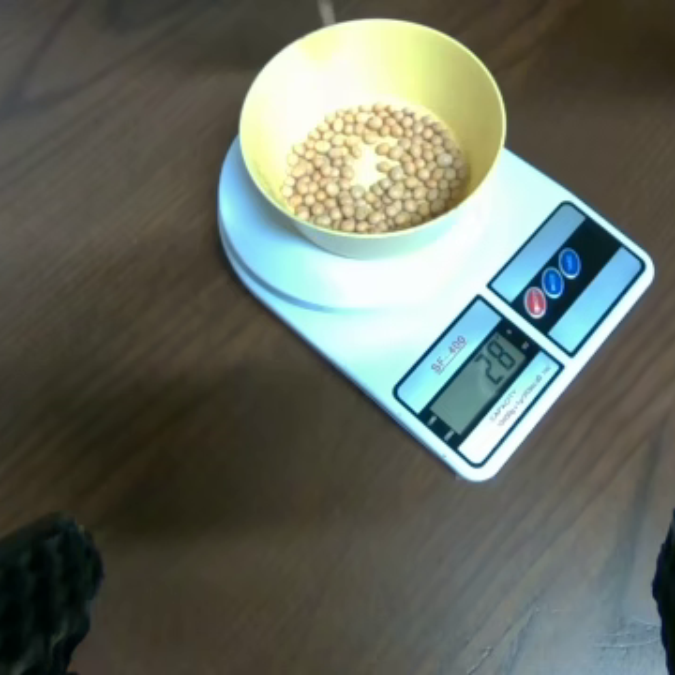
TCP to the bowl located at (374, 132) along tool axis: 0.25 metres.
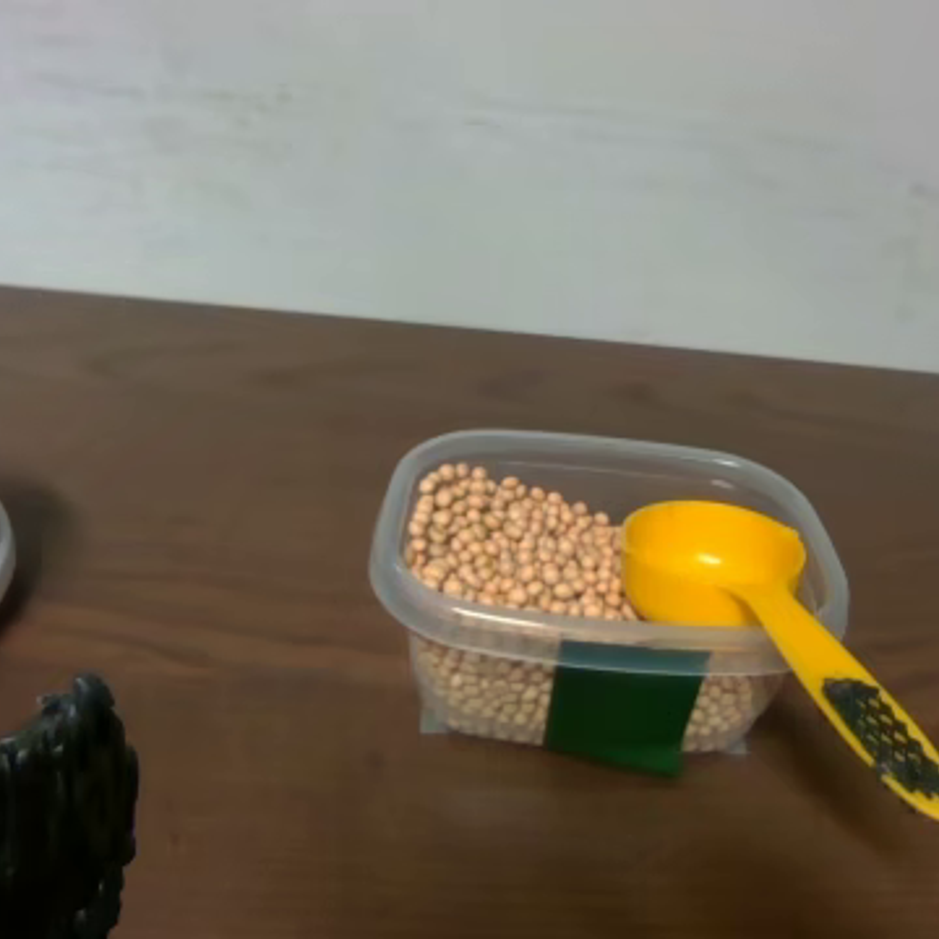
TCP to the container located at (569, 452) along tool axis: 0.25 metres.
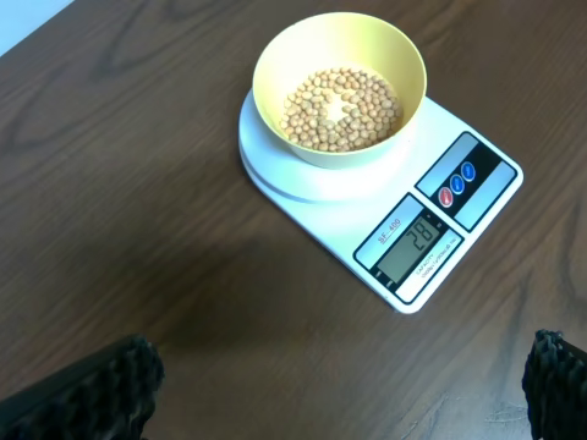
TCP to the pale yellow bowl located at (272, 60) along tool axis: 0.24 metres.
